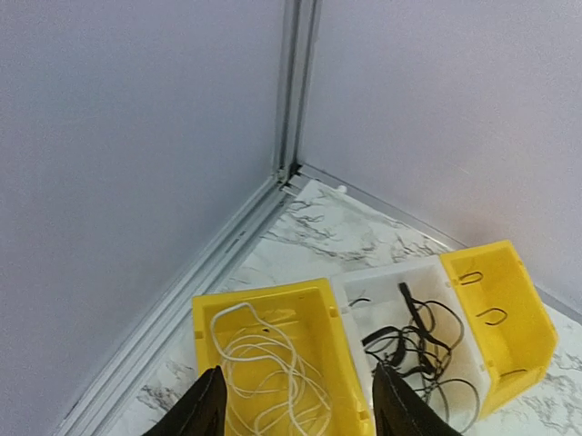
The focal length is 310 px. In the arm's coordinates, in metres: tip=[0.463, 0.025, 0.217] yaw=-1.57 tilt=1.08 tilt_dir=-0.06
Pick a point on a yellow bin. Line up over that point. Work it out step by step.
Yellow bin: pixel (514, 331)
Where the gripper would land: (277, 410)
Error right in the picture ≈ 0.285 m
Error up in the picture ≈ 0.058 m
Picture right, in the arm's axes = (cos(yaw), sin(yaw)) = (cos(-1.57), sin(-1.57)) = (0.001, -1.000)
Picture up, in the arm's axes = (-sin(yaw), cos(yaw)) = (1.000, 0.001)
Move = error right × picture right + error up × picture up = 0.285 × (0.001, -1.000) + 0.058 × (1.000, 0.001) = (0.058, -0.285) m
New position = tip + move = (0.463, 0.025) + (0.058, -0.285) = (0.521, -0.260) m
Length of the move = √(0.058² + (-0.285)²) = 0.291 m
Lined up to begin with (within 0.02 m)? 0.291 ≥ 0.02, so no
